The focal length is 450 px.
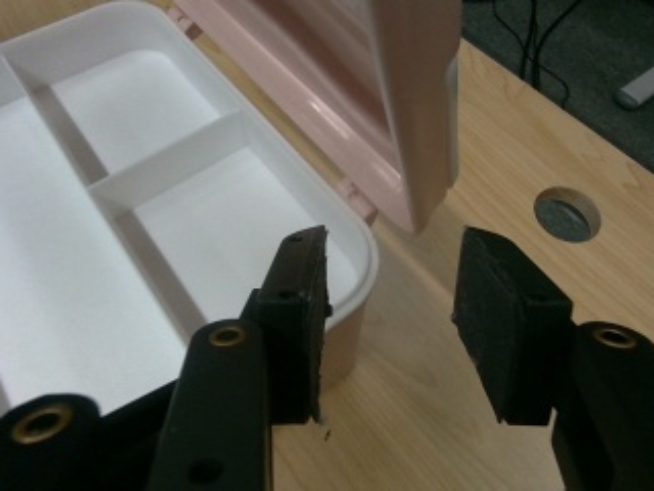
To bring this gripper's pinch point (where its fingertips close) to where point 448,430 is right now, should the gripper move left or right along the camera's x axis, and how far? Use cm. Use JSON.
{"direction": "right", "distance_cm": 5.7}

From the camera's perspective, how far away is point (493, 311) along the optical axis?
82 millimetres

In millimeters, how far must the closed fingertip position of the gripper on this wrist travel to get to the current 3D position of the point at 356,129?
81

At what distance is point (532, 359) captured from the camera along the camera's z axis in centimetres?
7.3

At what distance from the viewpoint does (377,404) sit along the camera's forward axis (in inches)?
10.38

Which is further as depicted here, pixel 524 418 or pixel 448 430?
pixel 448 430

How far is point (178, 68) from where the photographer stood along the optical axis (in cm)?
25.3

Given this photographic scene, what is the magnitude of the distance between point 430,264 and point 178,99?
0.622 feet

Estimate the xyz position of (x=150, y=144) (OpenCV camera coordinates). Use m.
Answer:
(-0.089, -0.051, 0.230)

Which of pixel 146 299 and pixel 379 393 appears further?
pixel 379 393

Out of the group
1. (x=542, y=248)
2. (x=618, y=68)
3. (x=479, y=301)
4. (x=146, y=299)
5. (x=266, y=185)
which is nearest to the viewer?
(x=479, y=301)

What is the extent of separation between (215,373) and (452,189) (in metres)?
0.305

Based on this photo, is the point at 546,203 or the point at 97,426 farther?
the point at 546,203

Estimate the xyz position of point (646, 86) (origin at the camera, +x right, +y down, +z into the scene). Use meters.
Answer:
(0.896, -0.444, 1.190)

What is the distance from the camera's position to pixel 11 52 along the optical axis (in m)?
0.229

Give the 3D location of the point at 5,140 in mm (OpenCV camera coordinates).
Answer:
(-163, -53, 232)

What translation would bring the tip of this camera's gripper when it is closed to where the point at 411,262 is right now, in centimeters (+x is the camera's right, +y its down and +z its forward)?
(4.5, 0.6, 19.7)

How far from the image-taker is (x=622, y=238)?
0.315 meters

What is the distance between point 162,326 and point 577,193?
0.313 metres

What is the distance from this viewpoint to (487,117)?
375 millimetres

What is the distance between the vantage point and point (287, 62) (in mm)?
194

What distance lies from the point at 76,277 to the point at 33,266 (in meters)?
0.020

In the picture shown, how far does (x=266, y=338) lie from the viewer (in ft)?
0.243

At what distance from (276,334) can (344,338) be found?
13.4 cm

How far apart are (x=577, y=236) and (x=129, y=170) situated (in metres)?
0.301

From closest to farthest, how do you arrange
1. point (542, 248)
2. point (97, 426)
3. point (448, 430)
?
point (97, 426)
point (448, 430)
point (542, 248)

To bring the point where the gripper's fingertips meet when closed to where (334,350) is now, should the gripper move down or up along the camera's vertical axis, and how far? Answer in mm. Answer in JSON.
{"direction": "down", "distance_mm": 43}
